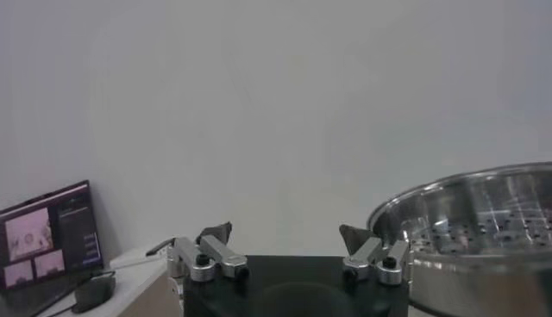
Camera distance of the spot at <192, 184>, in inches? 30.0 in or so.
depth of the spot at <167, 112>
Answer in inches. I'd estimate 29.7 in.
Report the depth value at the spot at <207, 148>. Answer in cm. Roughly 74.7 cm from the viewpoint.
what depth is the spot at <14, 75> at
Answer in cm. Roughly 81.4 cm from the viewpoint.
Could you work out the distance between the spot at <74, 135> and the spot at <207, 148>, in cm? Looks like 40.4 cm.
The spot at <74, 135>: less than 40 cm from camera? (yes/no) no
